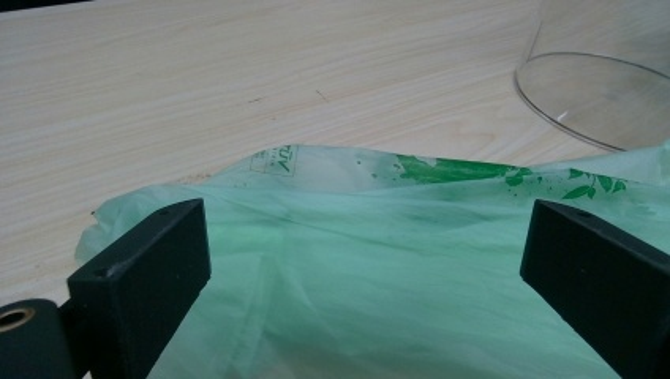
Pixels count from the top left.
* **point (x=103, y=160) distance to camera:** 7.9 in
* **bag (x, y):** (x=380, y=261)
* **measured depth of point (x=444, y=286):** 5.9 in
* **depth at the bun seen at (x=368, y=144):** No bun in this image
